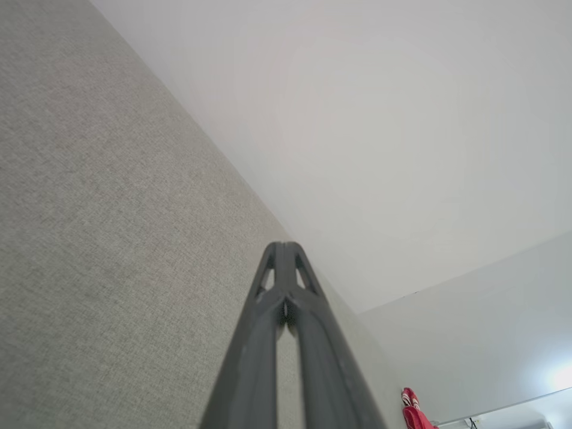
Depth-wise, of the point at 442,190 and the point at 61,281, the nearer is the point at 61,281.
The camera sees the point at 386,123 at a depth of 53.0 centimetres.
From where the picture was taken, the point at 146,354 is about 18.1 centimetres away.
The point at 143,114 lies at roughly 29.9 centimetres from the camera.
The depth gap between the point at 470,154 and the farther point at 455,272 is 20.8 centimetres.
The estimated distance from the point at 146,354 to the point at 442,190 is 61.3 centimetres.
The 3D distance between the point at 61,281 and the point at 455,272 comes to 83.0 centimetres.
